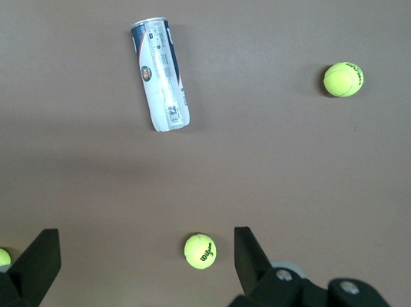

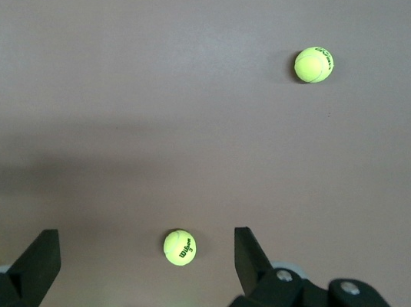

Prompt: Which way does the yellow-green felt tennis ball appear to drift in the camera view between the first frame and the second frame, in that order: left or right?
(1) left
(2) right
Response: (1)

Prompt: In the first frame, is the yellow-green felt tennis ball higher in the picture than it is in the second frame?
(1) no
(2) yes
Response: (2)

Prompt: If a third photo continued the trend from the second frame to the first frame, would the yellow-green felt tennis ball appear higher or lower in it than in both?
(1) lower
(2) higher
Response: (2)

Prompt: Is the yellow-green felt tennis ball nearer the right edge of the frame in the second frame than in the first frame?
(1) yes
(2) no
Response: (2)

